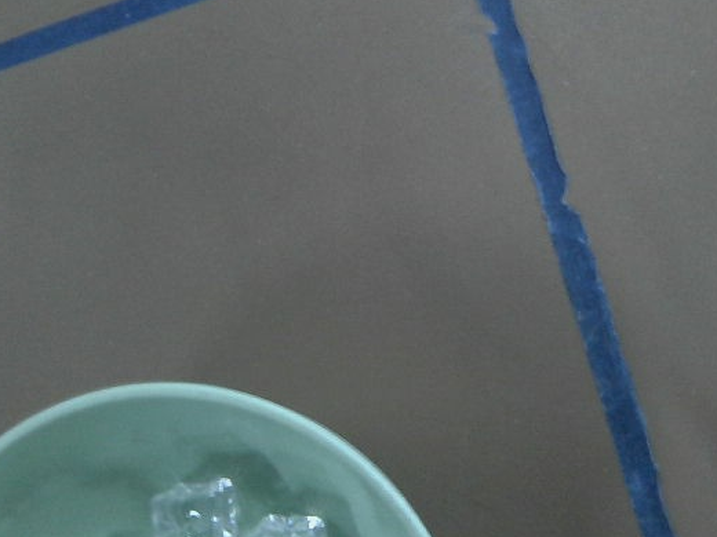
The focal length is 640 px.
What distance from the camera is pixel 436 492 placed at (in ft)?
0.60

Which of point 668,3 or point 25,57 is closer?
point 668,3

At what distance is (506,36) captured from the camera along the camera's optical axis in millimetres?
194

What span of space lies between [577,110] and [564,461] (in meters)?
0.10

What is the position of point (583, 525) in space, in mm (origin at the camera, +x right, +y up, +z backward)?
(63, -72, -174)

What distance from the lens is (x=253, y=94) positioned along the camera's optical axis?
0.20 m

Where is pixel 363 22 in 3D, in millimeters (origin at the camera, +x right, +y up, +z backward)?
(2, 77, -201)

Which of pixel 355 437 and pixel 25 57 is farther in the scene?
pixel 25 57

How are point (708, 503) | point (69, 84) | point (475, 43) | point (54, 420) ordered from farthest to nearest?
1. point (69, 84)
2. point (475, 43)
3. point (708, 503)
4. point (54, 420)

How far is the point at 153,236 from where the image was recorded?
0.20 meters

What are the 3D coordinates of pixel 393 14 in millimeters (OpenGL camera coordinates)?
(11, 80, -200)

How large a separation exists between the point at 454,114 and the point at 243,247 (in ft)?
0.25

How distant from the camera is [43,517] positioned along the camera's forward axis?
0.17m

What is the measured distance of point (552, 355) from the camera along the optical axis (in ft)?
0.59

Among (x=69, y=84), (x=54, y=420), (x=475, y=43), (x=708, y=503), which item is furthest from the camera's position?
(x=69, y=84)

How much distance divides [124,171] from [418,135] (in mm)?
95

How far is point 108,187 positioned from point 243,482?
0.338 ft

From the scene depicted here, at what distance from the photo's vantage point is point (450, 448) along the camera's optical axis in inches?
7.20

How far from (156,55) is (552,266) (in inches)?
5.64

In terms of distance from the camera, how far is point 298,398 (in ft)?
0.63

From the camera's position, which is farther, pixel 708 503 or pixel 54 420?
pixel 708 503

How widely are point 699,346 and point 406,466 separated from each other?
0.09 metres

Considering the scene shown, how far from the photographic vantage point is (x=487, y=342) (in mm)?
185
